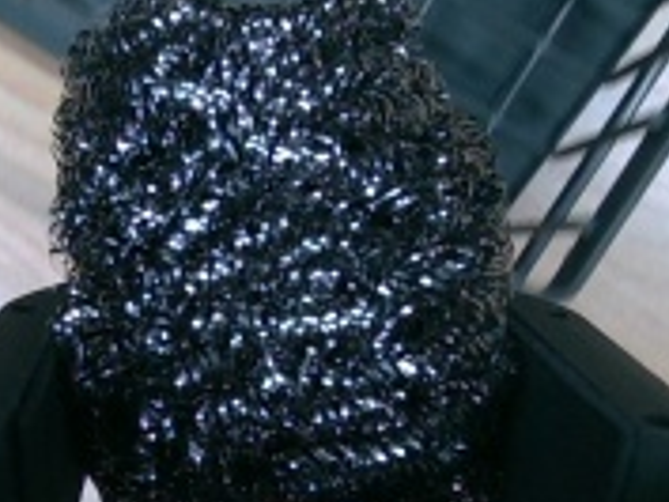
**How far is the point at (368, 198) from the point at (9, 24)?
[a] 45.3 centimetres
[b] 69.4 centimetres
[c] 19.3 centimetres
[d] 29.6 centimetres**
[c] 19.3 centimetres

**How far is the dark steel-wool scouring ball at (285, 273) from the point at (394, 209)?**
1.0 centimetres

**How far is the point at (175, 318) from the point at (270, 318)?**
0.8 centimetres

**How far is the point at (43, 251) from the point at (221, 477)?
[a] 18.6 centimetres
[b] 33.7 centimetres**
[a] 18.6 centimetres

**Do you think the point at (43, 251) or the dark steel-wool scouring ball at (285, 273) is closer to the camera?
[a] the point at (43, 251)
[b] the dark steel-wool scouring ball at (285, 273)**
[b] the dark steel-wool scouring ball at (285, 273)

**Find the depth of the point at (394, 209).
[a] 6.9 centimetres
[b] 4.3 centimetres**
[a] 6.9 centimetres

